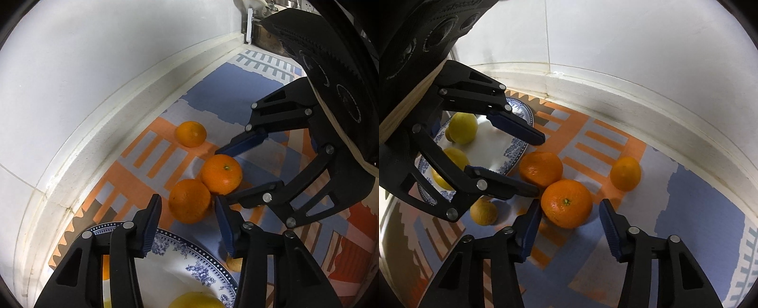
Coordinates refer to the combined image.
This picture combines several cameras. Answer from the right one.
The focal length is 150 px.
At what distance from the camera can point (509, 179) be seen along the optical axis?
95 mm

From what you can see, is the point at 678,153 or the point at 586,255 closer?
the point at 586,255

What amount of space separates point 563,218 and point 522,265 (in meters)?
0.060

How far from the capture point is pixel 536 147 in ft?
0.566

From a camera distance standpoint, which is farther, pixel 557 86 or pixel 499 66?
pixel 499 66

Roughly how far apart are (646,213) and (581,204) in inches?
2.89

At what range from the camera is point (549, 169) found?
0.121 m

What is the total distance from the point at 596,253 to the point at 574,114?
0.177 meters

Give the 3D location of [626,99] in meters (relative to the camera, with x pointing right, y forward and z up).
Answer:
(0.075, 0.173, 0.085)

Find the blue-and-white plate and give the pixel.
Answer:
[523,144]

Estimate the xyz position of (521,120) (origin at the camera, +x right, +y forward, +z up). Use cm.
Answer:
(-4.4, 12.3, 3.9)

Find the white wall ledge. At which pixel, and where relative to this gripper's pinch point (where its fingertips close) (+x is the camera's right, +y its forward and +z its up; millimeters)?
(639, 104), offset (89, 36, 114)

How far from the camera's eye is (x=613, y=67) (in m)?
0.161

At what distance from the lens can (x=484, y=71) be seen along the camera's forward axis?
0.298 meters

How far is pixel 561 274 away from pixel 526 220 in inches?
2.34

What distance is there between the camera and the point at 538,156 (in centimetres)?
12.4

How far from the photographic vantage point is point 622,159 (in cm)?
13.7

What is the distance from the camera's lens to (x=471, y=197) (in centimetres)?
7.4

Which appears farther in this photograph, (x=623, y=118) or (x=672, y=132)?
(x=623, y=118)

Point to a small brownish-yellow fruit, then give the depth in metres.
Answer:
(484,211), 0.106 metres
